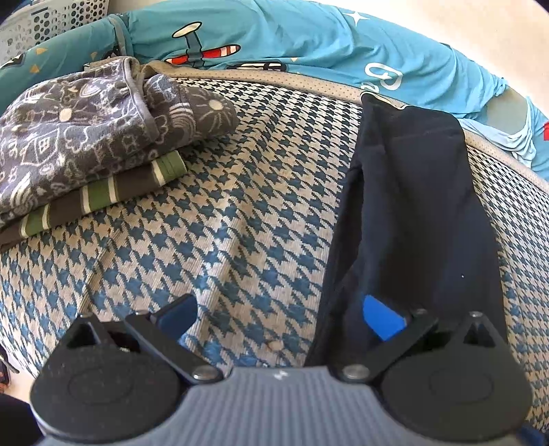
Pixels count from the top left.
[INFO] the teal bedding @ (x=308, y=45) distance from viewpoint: 36.5 cm
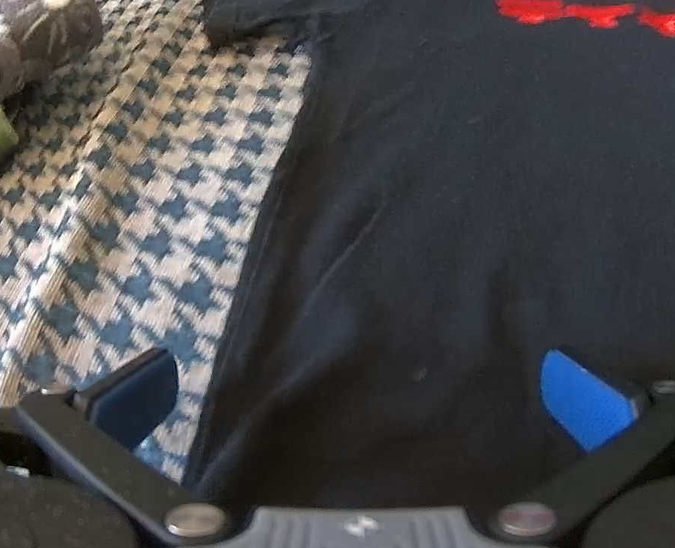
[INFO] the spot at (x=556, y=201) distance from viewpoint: 20.8 cm
